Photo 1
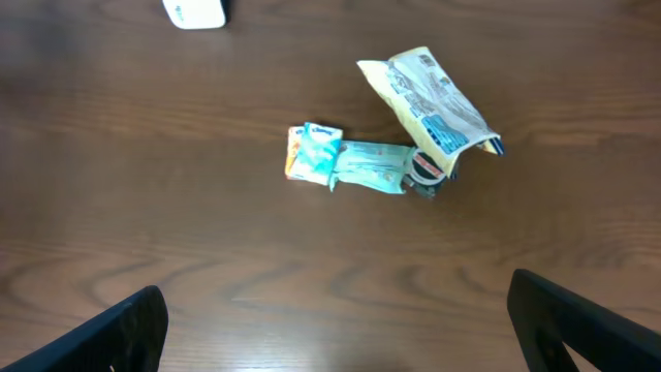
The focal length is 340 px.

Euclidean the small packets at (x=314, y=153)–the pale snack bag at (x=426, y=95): 179 millimetres
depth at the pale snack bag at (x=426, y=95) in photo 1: 469 millimetres
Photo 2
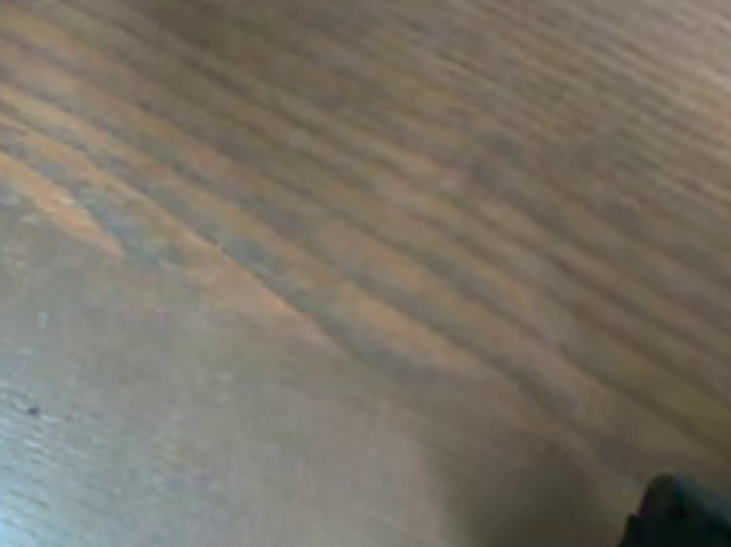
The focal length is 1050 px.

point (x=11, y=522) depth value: 313 millimetres
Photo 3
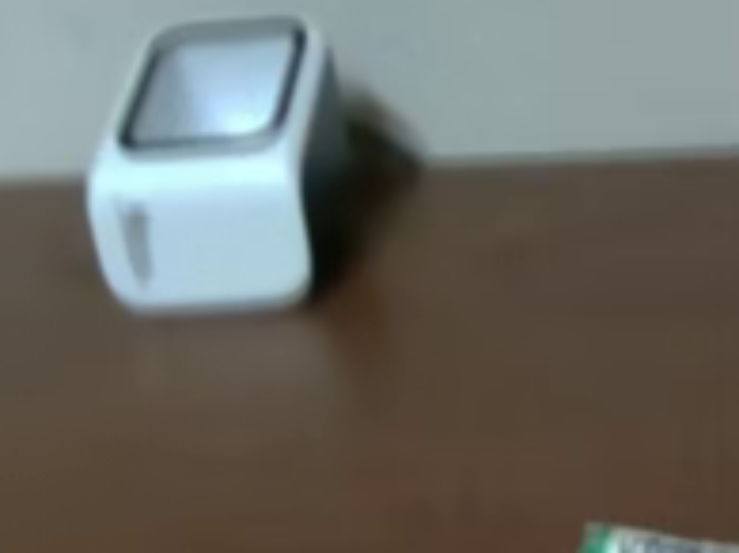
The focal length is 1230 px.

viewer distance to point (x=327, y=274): 557 millimetres
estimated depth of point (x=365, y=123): 645 millimetres
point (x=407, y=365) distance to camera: 475 millimetres
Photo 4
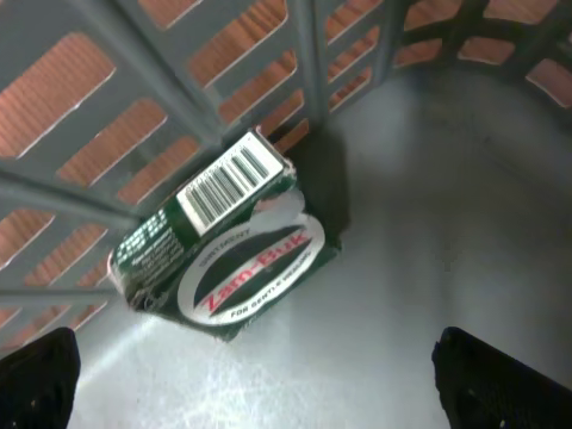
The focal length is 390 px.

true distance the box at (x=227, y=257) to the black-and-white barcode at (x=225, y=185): 23 millimetres
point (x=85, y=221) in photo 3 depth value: 659 millimetres
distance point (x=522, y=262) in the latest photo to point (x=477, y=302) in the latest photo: 24 millimetres
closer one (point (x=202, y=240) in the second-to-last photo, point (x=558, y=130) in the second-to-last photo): point (x=202, y=240) in the second-to-last photo
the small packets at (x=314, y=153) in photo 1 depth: 439 millimetres
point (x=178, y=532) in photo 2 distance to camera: 326 millimetres
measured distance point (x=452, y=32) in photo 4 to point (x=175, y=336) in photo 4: 162 millimetres
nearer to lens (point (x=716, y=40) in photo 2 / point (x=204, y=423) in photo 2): point (x=204, y=423) in photo 2
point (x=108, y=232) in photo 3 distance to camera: 534 millimetres
